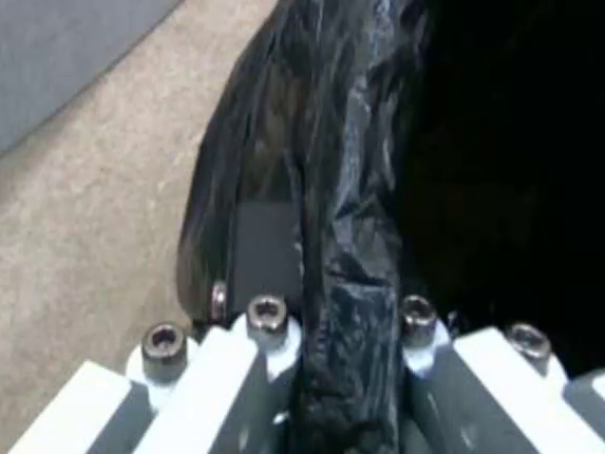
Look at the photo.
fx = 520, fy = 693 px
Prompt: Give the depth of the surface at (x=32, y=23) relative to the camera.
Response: That's 43.2 cm.

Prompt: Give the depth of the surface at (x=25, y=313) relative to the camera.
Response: That's 42.2 cm.

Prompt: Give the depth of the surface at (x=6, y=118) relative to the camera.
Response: That's 46.0 cm.

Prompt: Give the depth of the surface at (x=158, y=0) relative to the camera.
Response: That's 58.5 cm.

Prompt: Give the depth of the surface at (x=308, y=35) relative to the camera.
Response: That's 12.0 cm.

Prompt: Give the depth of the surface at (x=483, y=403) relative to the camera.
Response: That's 8.0 cm.

